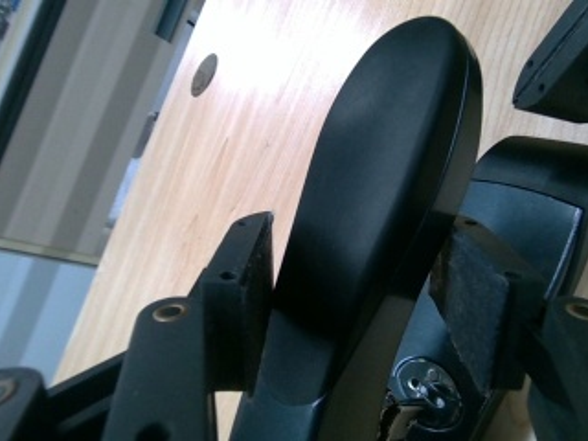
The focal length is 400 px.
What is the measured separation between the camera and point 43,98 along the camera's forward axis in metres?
1.232

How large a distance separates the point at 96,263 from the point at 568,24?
146.9 cm

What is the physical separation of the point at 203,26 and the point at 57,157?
1.034 m

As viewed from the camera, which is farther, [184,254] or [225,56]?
[225,56]

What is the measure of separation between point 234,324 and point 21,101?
42.83 inches

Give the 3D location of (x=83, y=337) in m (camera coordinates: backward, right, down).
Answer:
(-0.463, -0.238, 0.133)

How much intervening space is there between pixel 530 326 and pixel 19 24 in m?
1.426

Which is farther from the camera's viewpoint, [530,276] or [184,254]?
[184,254]

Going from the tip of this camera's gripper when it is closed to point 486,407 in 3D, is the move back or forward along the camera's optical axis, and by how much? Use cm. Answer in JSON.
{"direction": "forward", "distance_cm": 2.3}

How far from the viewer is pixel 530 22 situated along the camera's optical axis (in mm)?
174

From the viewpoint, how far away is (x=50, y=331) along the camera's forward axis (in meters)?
1.293

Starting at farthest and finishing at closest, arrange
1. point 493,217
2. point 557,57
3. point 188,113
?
point 188,113
point 493,217
point 557,57

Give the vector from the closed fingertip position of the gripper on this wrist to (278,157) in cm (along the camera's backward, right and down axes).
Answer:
(-17.4, -2.6, -5.3)

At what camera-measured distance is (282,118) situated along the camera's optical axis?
297 millimetres

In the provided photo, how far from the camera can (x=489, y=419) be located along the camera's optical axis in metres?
0.140

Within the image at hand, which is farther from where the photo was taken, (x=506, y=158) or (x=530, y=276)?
(x=506, y=158)

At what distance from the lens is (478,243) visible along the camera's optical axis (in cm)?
8.0

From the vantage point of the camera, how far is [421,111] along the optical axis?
0.072 meters

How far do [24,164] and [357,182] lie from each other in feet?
4.645

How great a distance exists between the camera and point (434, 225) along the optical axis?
78 millimetres

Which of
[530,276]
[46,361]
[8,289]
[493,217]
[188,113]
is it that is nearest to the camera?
[530,276]

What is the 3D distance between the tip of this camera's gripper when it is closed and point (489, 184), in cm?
7.8

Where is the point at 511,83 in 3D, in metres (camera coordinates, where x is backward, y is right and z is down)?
(-0.173, 0.098, -0.061)

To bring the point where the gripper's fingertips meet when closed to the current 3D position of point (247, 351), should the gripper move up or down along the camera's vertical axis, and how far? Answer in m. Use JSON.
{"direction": "down", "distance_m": 0.017}

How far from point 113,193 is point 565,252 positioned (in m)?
1.486

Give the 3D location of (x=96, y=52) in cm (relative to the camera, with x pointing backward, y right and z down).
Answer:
(-130.3, -63.2, -54.0)

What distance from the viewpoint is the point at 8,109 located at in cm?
91.5
